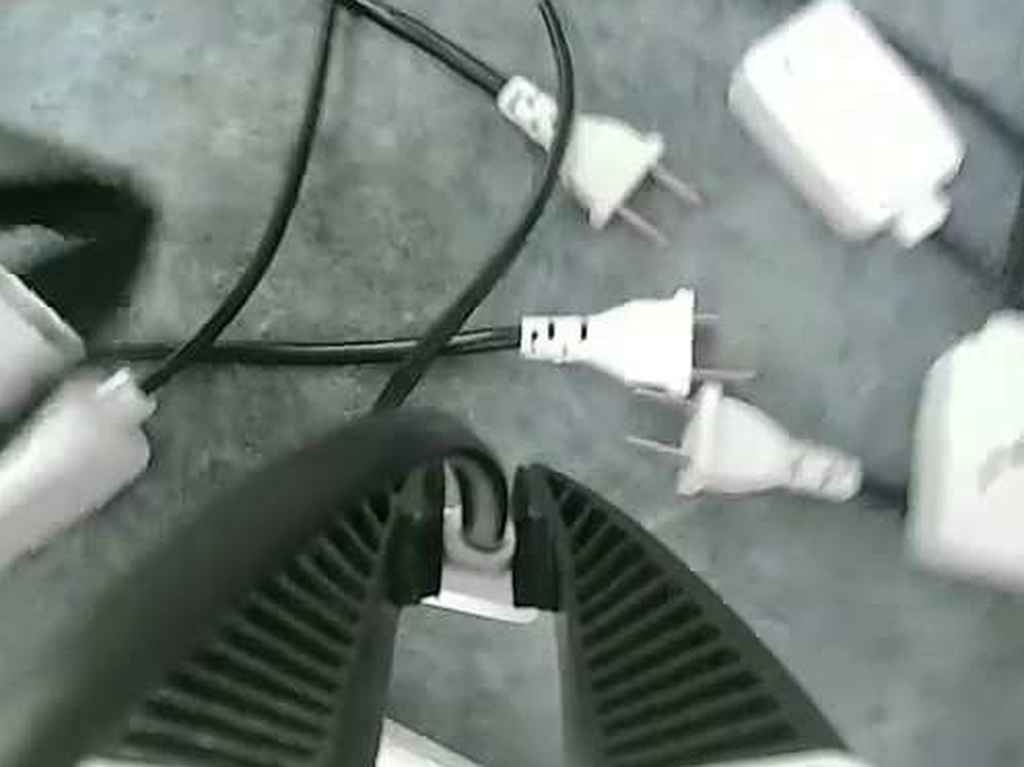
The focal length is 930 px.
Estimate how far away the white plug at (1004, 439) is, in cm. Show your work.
Real span ~ 6.0 cm
Edge pixels: (1004, 314), (1004, 586)
Span in pixels = 586 - 314 = 272 px
Depth = focal length * real span / span in pixels = 930 * 6.0 / 272 = 20.5 cm
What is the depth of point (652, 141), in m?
0.215
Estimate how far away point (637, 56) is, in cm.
23.2
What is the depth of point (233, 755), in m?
0.079
